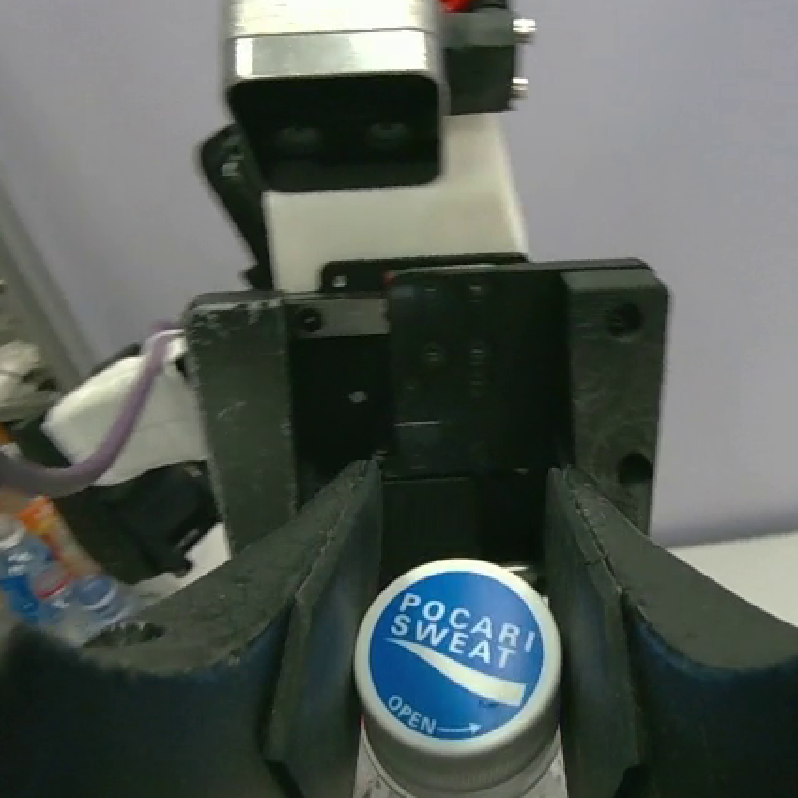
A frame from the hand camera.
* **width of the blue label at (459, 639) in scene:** 1.0 in
